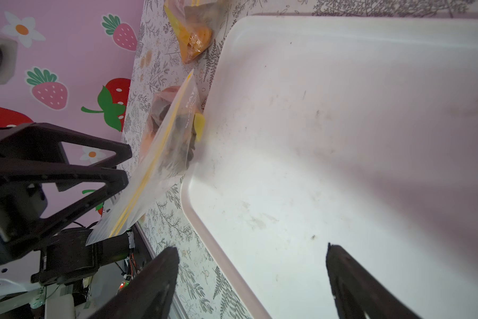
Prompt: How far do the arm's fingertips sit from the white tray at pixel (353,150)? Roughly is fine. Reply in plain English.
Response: The white tray is 0.11 m away.

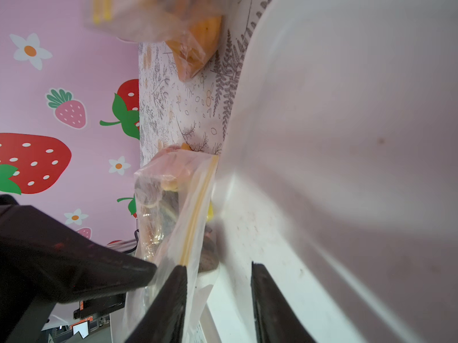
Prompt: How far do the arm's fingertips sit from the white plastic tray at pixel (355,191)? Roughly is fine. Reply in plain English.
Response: The white plastic tray is 0.07 m away.

